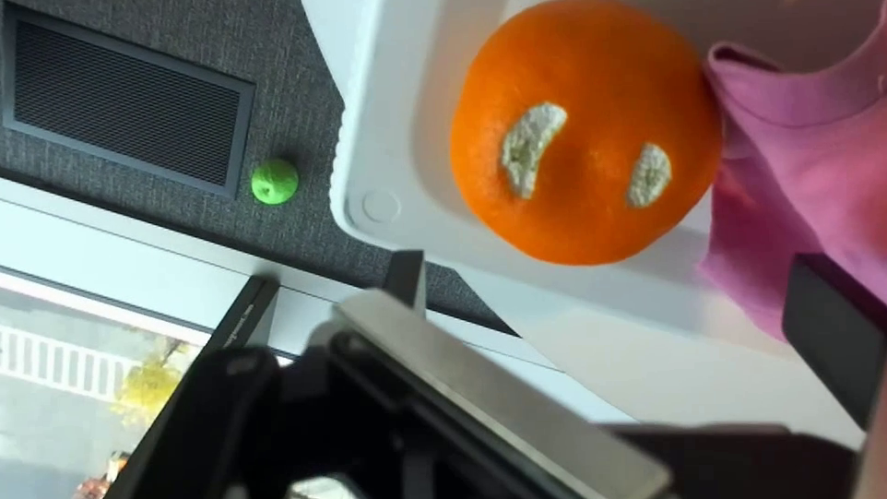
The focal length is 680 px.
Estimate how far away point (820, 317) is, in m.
0.147
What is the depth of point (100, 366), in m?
1.496
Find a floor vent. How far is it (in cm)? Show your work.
Location: (128, 99)
Opposite edges: (4, 63), (247, 142)
Size in pixels = √((247 − 4)² + (142 − 63)²) = 256 px
Actual size ≈ 44.8 cm
Depth = focal length × actual size / size in pixels = 680 × 44.8 / 256 = 119.0 cm
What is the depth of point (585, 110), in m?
0.168
